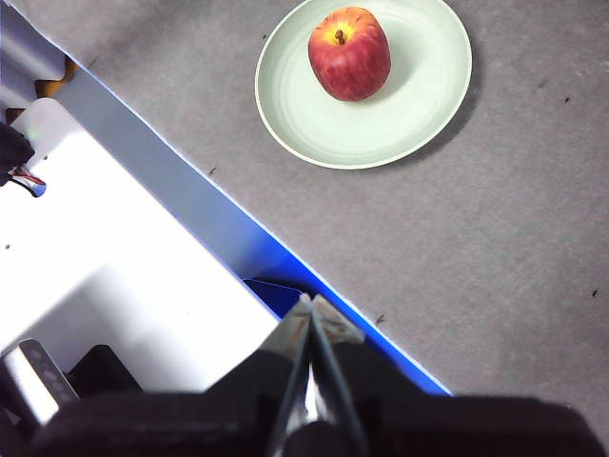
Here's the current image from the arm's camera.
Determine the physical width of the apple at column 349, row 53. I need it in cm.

The apple at column 349, row 53: about 6.7 centimetres.

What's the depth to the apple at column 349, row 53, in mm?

I'd say 358 millimetres.

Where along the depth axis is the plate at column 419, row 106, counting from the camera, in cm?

I'd say 39.7 centimetres.

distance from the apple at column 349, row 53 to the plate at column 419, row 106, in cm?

~8.5 centimetres

